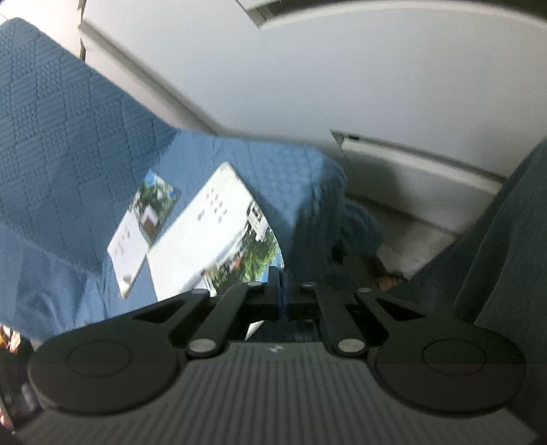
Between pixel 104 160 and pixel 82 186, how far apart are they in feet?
0.22

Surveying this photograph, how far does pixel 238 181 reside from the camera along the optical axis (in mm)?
259

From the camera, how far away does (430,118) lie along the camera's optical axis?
0.742 feet

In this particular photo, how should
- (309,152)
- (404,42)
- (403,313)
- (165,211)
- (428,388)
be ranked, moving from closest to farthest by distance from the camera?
(428,388) → (403,313) → (404,42) → (309,152) → (165,211)

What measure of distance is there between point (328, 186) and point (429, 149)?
0.541 feet

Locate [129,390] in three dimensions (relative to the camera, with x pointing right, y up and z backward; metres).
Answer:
(-0.032, -0.037, -0.038)

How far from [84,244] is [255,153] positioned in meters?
0.40

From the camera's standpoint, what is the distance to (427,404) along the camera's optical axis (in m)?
0.03

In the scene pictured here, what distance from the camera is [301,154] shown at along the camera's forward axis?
0.782 feet

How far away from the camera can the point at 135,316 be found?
0.07 meters

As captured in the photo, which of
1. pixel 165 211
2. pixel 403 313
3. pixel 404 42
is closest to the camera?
pixel 403 313

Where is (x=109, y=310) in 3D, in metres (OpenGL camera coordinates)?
(-0.277, -0.156, -0.328)

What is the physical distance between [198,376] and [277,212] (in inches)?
7.13

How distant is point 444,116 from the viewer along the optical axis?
0.697 ft

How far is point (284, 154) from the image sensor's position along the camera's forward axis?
0.823 feet

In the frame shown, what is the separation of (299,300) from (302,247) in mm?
125

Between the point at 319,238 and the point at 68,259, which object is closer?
the point at 319,238

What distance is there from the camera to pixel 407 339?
5.7cm

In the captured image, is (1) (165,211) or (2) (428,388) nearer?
(2) (428,388)

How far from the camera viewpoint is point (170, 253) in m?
0.27

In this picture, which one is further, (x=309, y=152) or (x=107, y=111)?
(x=107, y=111)

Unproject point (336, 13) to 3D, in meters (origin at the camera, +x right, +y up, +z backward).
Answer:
(0.047, 0.165, -0.155)

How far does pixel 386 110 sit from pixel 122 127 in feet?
1.43
